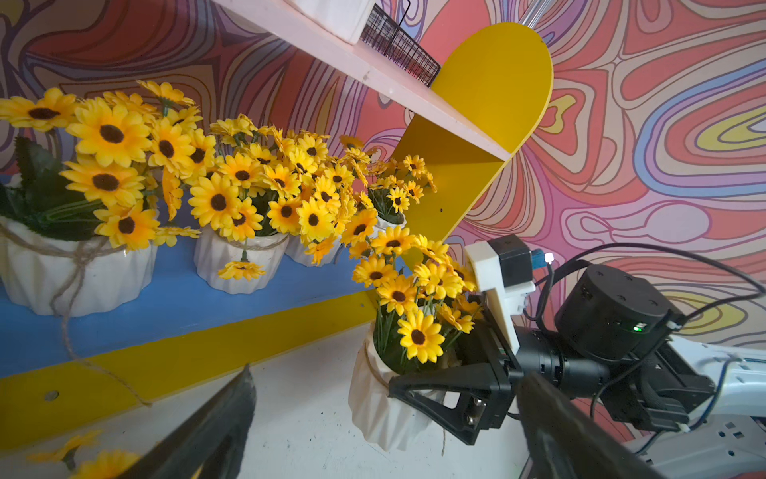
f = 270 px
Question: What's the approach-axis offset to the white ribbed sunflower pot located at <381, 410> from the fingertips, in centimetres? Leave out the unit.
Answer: 8.0

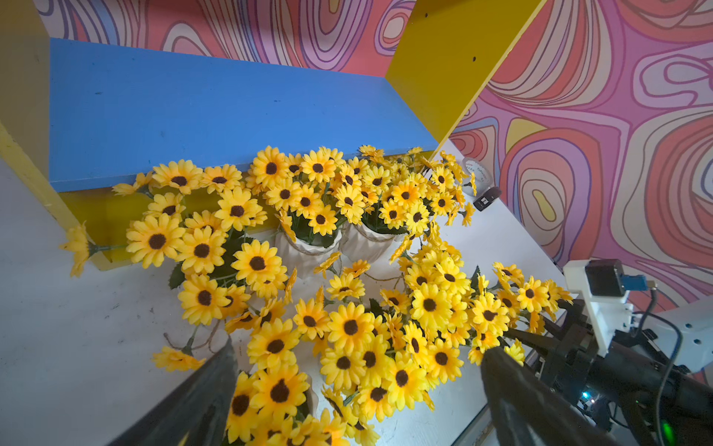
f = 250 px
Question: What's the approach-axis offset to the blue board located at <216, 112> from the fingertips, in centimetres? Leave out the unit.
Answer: 25.9

